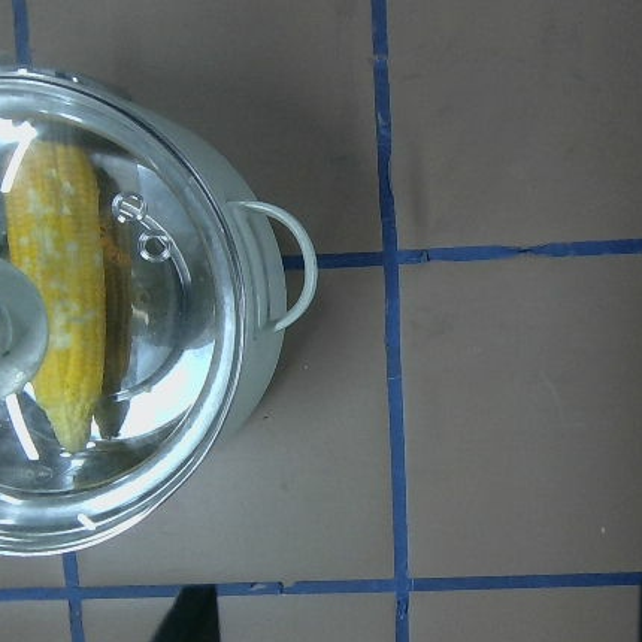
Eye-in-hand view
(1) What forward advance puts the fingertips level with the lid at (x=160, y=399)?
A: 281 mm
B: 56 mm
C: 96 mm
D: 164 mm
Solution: A
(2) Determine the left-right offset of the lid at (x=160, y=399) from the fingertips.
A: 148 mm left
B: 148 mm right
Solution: A
